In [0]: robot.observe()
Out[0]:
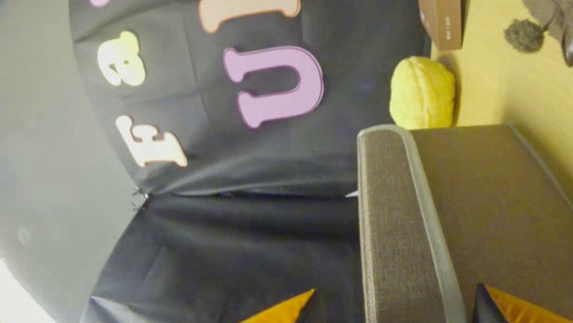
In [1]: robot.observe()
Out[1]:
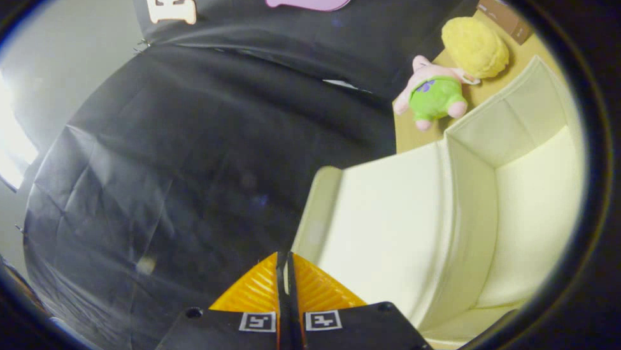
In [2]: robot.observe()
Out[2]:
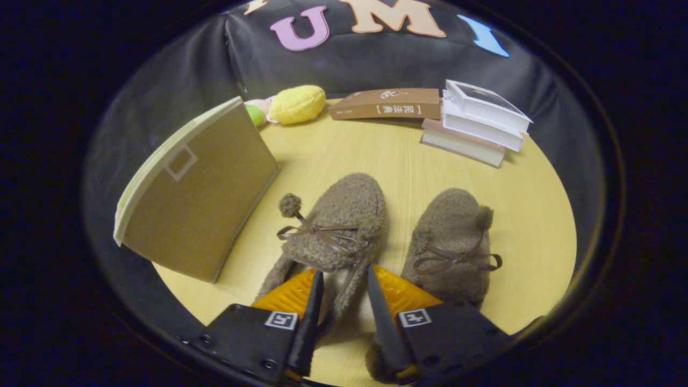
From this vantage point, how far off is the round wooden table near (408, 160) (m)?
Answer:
approximately 0.28 m
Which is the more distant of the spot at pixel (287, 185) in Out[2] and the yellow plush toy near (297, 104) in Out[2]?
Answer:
the yellow plush toy near (297, 104) in Out[2]
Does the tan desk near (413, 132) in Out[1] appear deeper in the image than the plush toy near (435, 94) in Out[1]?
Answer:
yes
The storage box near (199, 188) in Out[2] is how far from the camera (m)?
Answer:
approximately 0.16 m
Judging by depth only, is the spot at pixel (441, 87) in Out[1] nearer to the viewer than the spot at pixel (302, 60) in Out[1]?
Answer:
yes
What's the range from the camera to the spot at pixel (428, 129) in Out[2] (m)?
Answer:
approximately 0.28 m
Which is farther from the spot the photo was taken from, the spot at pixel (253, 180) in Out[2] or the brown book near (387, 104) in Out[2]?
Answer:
the brown book near (387, 104) in Out[2]
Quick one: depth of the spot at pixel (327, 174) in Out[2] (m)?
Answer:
approximately 0.29 m
